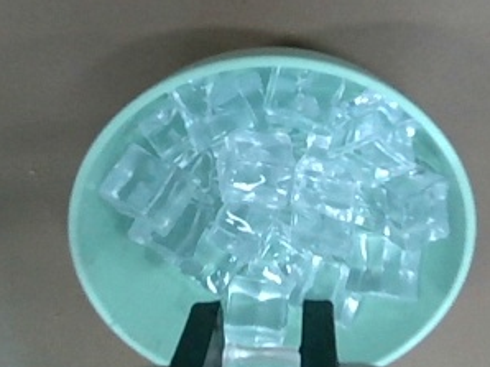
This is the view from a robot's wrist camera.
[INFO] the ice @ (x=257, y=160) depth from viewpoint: 9 inches
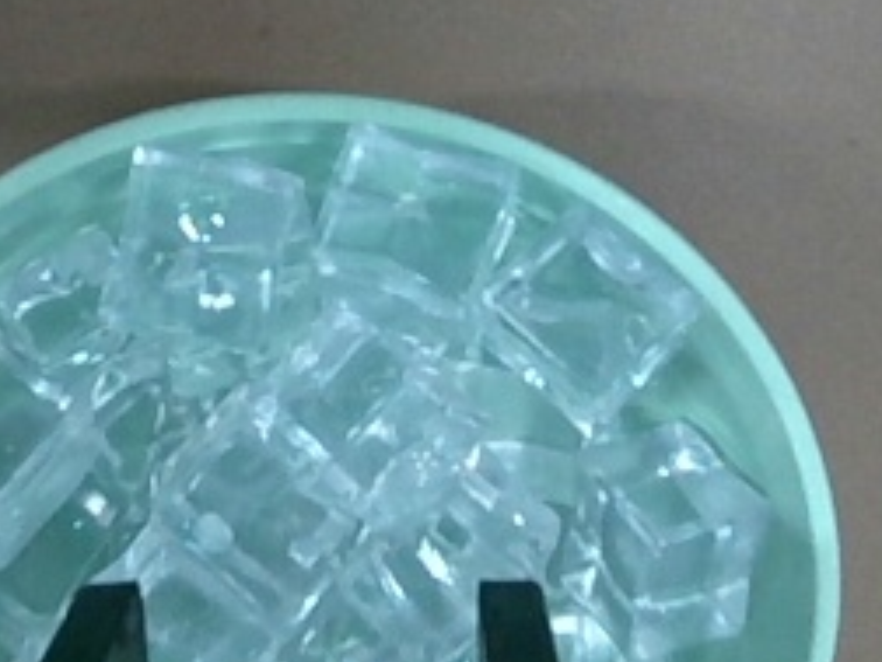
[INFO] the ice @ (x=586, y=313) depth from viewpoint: 7 inches
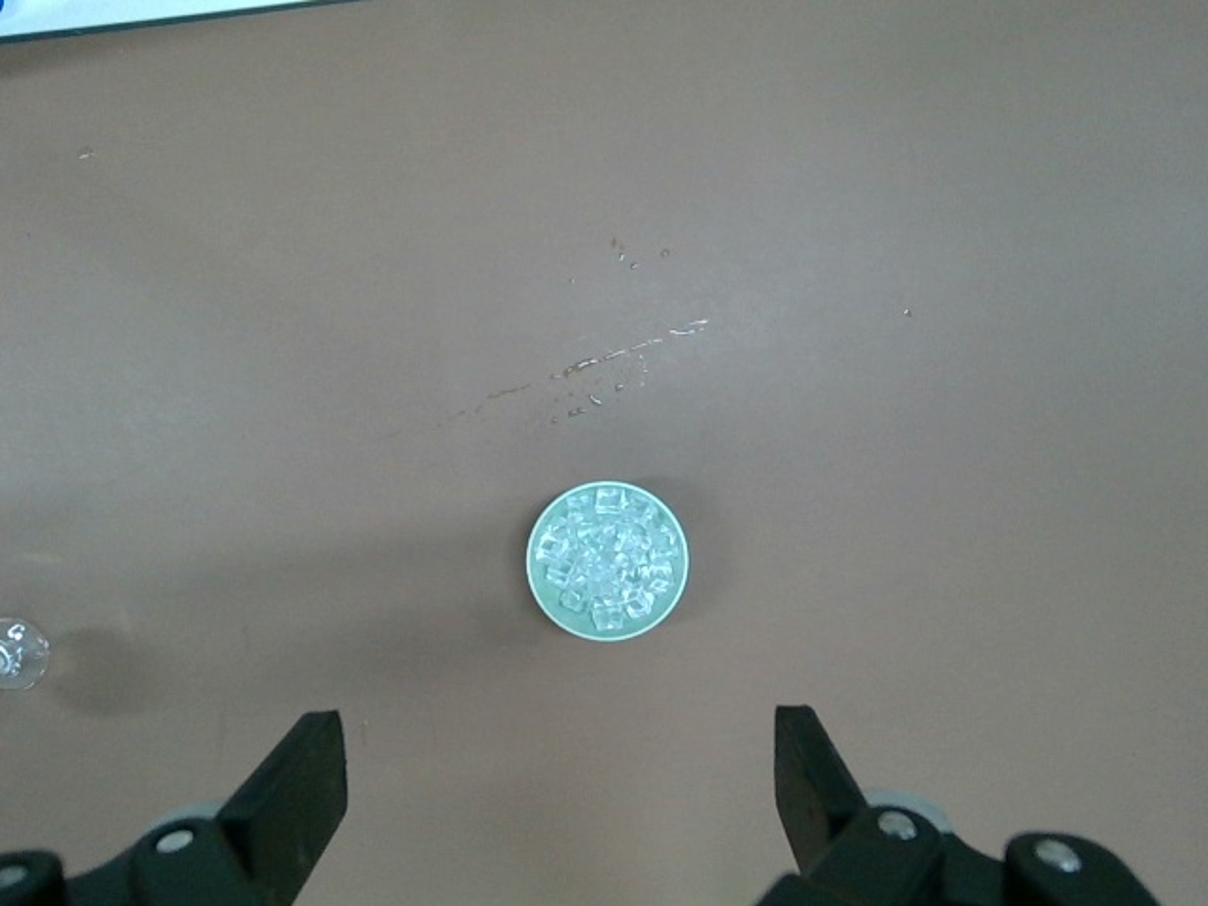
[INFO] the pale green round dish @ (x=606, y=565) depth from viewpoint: 25 inches
